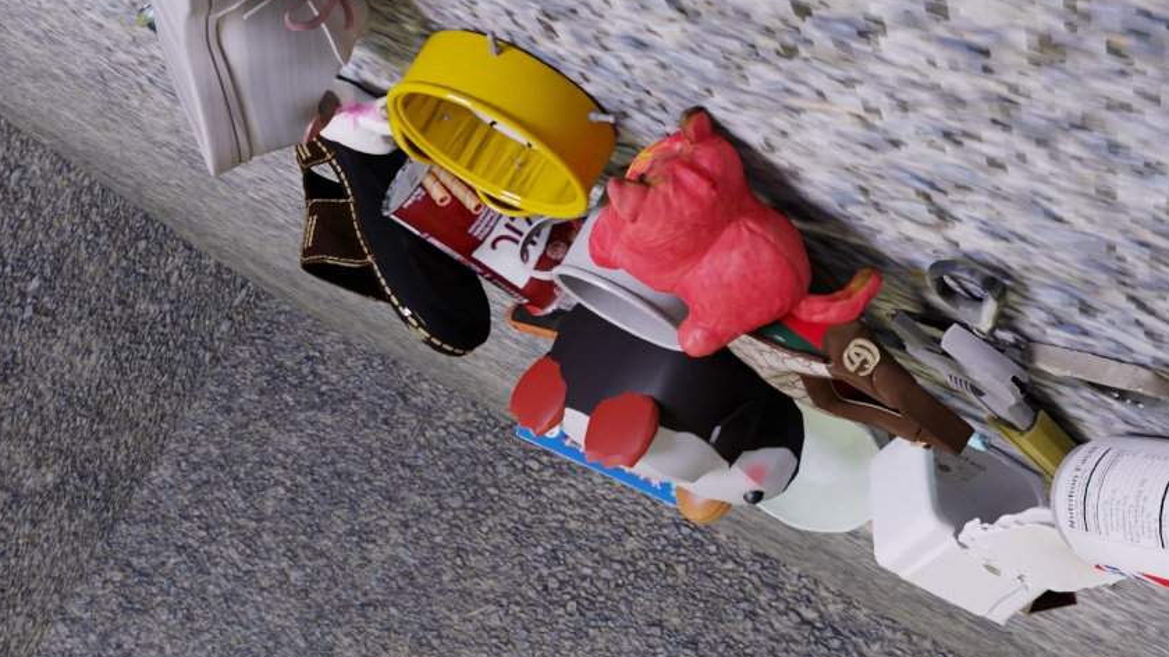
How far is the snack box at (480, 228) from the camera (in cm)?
81.1
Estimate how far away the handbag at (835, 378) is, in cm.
66.8
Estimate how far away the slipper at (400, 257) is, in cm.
87.1
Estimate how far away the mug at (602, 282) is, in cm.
69.7
